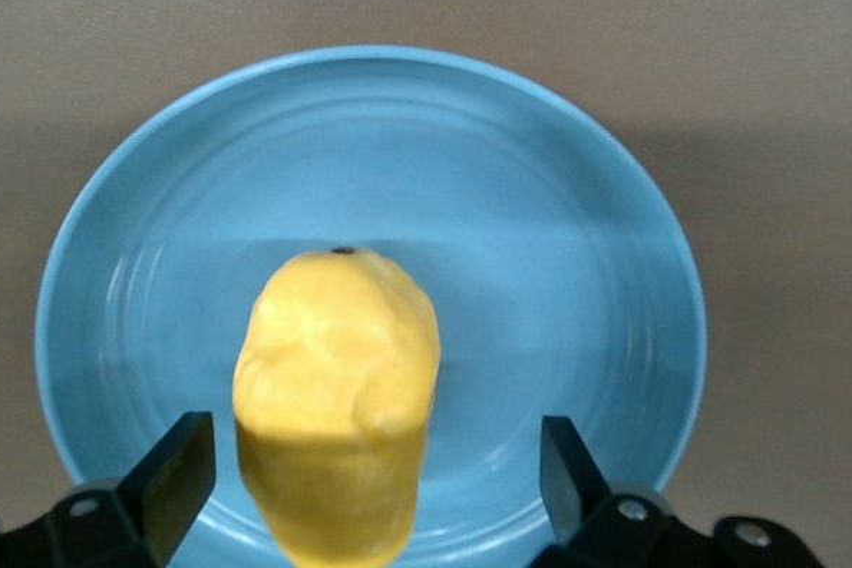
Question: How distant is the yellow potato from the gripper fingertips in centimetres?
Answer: Approx. 4.3 cm.

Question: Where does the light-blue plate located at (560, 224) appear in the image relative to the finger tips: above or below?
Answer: Above.

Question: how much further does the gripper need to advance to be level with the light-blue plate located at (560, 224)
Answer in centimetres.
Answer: Approx. 1.3 cm.

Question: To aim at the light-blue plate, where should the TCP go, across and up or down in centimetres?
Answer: Right by 5.4 cm / up by 5.9 cm.

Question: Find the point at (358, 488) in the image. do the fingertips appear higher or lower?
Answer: Higher.

